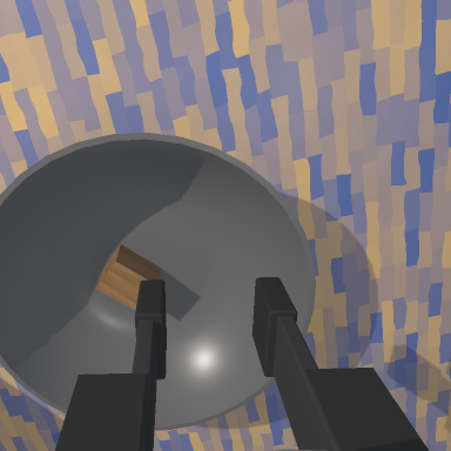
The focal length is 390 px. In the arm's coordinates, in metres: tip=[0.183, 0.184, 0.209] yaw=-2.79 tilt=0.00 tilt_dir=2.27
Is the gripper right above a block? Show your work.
Block: pixel (126, 276)
Where the gripper would land: (192, 196)
Gap right in the picture ≈ -0.039 m
Gap up in the picture ≈ -0.042 m
Picture right, in the arm's axes = (cos(yaw), sin(yaw)) = (cos(-2.79), sin(-2.79)) = (-0.939, -0.344)
Picture up, in the arm's axes = (-sin(yaw), cos(yaw)) = (0.344, -0.939)
Move = gap right · picture right + gap up · picture up = -0.039 · (-0.939, -0.344) + (-0.042) · (0.344, -0.939) = (0.022, 0.053) m
Target = tip + move = (0.183, 0.184) + (0.022, 0.053) = (0.205, 0.237) m
Distance to move = √(0.022² + 0.053²) = 0.057 m
Lined up (within 0.02 m)? 0.057 ≥ 0.02, so no
